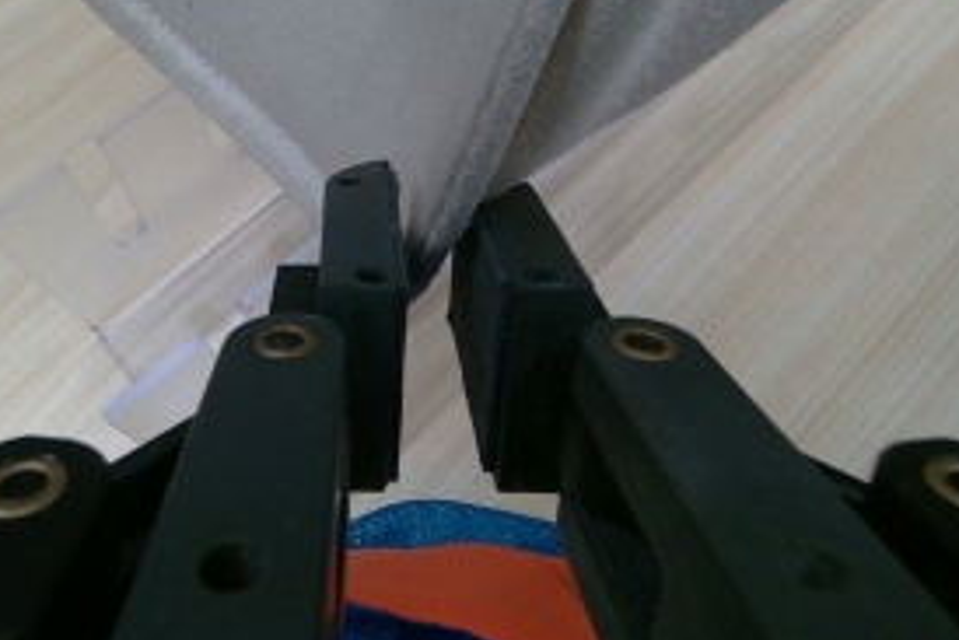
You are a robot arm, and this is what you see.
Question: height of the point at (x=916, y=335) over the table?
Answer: About 0.0 inches.

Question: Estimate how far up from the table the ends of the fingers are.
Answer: About 4.8 inches.

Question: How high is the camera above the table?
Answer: About 8.4 inches.

